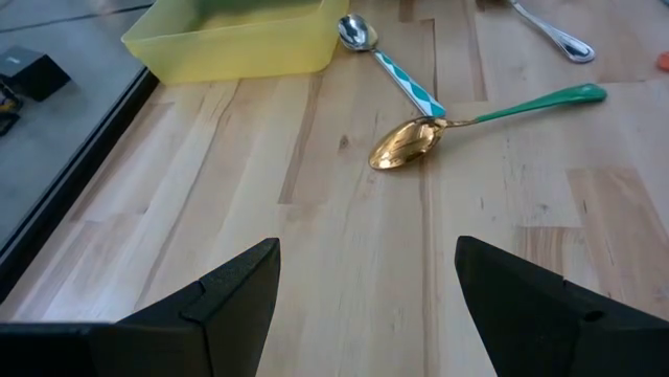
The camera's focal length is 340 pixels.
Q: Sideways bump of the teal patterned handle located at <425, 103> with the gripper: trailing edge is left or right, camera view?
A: Left
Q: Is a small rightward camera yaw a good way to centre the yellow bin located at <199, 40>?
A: No
